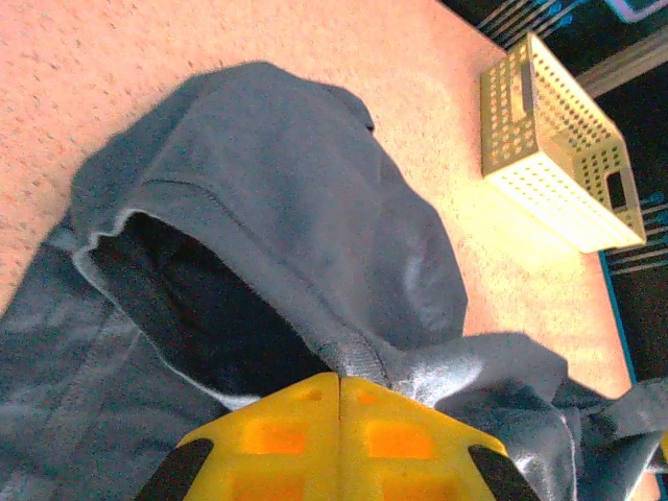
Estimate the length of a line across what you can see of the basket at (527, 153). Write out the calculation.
Actual span ≈ 33.3 cm
Edge pixels: (482, 74), (633, 245)
Span in the image = √((633 - 482)² + (245 - 74)²) = 228 px
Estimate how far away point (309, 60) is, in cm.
38.5
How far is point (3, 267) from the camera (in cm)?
20.5
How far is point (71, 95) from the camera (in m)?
0.247
